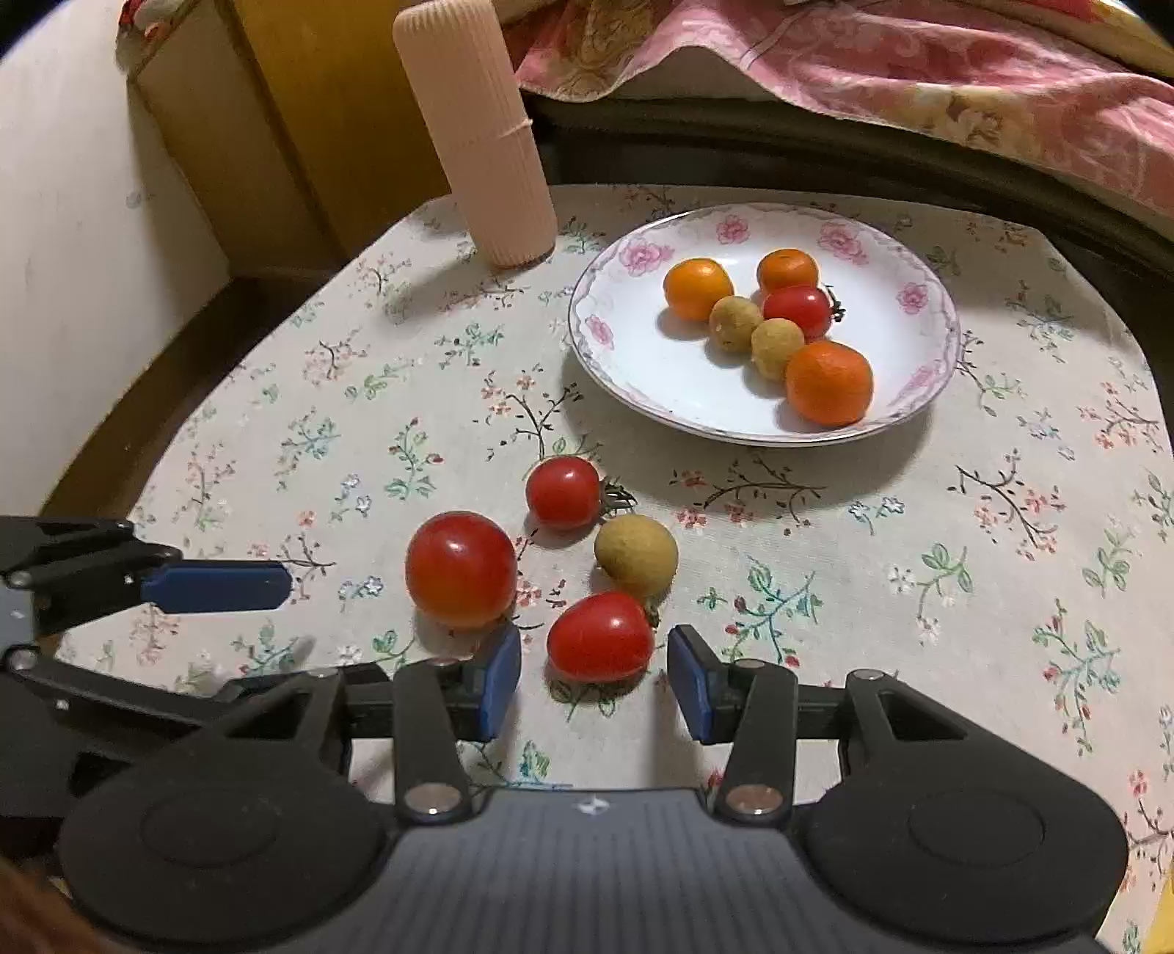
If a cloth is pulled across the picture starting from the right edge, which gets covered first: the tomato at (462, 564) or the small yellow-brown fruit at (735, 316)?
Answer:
the small yellow-brown fruit
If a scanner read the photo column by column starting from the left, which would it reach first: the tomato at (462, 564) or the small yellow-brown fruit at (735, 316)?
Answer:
the tomato
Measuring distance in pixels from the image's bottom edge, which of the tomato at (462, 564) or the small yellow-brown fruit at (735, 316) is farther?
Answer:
the small yellow-brown fruit
